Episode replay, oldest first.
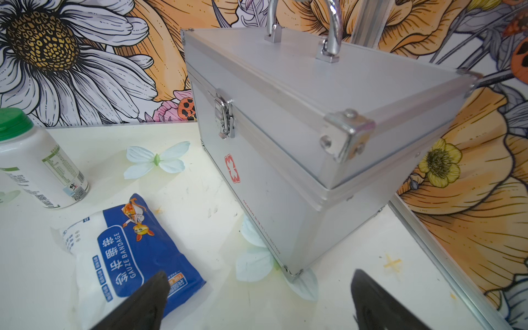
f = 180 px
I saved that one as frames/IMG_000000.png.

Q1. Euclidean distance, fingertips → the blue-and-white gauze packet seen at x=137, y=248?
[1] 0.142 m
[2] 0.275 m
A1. 1

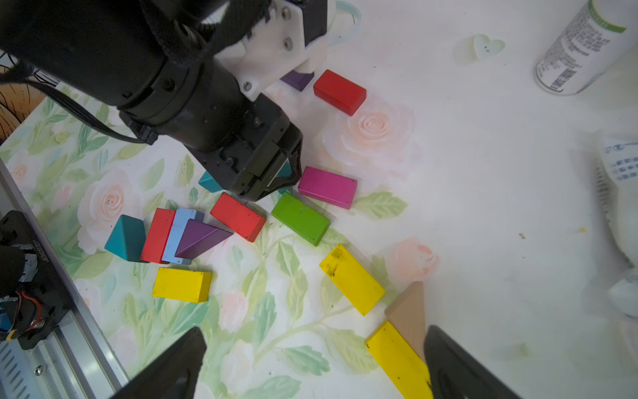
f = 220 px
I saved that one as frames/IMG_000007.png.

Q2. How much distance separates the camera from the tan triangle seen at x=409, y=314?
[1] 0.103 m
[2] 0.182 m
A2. 2

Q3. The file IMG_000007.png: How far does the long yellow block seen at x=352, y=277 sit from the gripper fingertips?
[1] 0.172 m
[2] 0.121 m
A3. 2

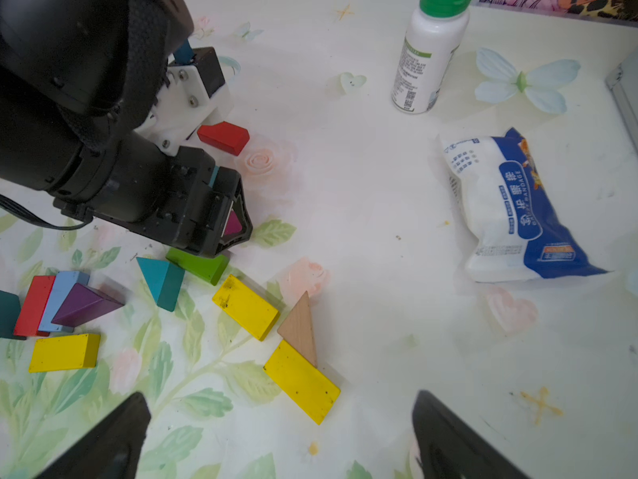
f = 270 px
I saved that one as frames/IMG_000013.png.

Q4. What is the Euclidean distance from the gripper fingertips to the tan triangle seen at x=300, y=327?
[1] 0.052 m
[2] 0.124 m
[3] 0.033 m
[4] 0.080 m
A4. 2

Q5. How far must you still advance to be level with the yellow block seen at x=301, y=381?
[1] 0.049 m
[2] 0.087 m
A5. 2

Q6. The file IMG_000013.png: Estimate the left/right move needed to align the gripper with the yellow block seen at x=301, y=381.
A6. 0.016 m right.

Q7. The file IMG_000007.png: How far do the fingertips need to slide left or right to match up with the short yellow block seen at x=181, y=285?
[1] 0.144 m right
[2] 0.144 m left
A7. 2

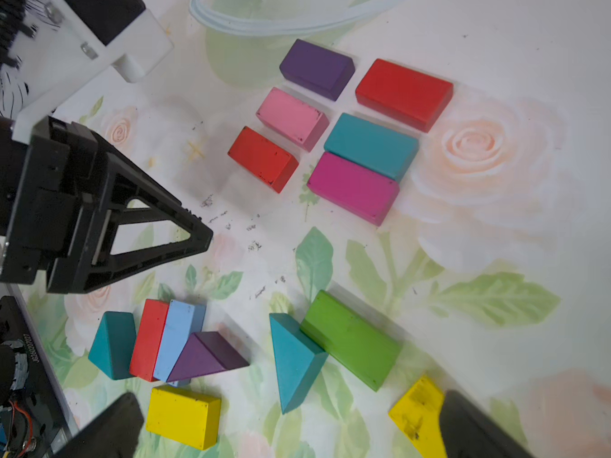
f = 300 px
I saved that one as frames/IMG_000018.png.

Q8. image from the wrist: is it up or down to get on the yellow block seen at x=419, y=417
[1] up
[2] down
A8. 2

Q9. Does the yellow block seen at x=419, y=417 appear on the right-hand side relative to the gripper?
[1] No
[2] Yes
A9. 2

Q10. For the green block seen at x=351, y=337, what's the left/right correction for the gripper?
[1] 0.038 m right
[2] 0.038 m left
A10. 1

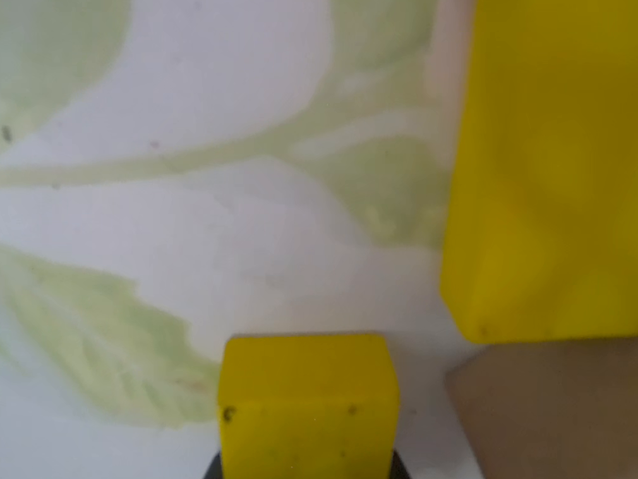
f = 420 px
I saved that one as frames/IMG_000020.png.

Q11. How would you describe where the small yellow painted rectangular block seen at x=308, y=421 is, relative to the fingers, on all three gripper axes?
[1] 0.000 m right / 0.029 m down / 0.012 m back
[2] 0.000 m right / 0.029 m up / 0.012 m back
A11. 2

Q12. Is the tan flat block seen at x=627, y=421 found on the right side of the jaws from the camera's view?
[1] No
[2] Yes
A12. 2

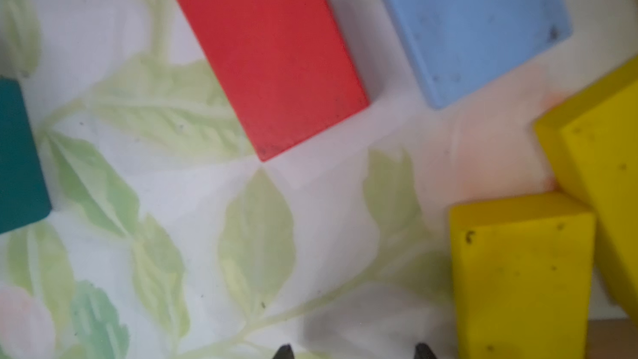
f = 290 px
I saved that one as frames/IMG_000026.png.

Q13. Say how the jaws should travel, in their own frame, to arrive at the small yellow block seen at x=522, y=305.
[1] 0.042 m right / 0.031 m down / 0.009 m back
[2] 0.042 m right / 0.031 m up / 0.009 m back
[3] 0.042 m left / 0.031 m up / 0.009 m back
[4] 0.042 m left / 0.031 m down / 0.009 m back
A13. 2

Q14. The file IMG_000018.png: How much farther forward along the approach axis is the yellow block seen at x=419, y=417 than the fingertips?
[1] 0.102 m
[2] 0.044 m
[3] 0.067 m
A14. 2

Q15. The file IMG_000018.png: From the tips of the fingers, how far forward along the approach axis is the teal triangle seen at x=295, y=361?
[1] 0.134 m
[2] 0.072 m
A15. 2

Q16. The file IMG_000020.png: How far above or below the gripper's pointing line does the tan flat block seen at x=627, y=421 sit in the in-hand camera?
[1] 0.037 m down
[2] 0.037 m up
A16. 2

